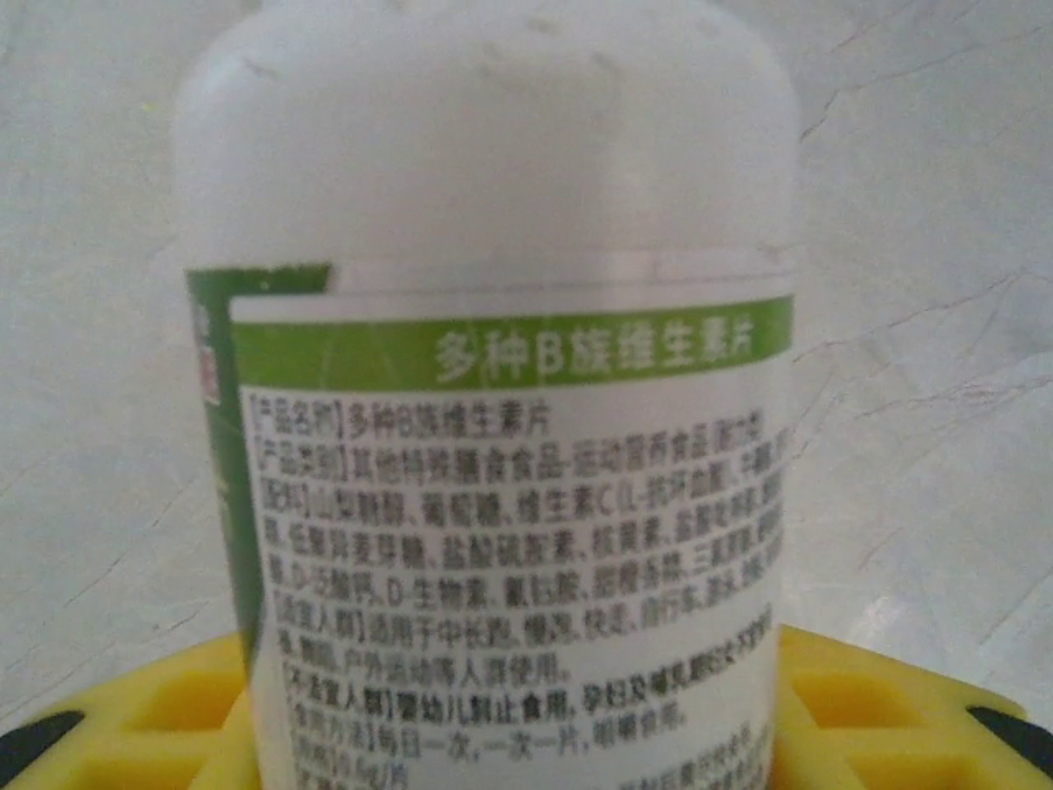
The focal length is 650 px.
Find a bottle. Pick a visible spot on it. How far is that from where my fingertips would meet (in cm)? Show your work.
Where the fingertips would meet: at (522, 641), depth ≈ 9.3 cm
Bottle: at (487, 229), depth ≈ 4.5 cm
Ahead = object depth − fingertip depth = 4.5 − 9.3 = -4.8 cm
Right of the fingertips ≈ -0.3 cm
Down from the fingertips ≈ -4.7 cm
Distance = √(ahead² + right² + down²) = √((-4.8)² + (-0.3)² + (-4.7)²) = 6.7 cm
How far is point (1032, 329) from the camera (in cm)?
20.6
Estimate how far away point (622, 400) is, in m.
0.047
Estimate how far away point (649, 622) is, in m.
0.049
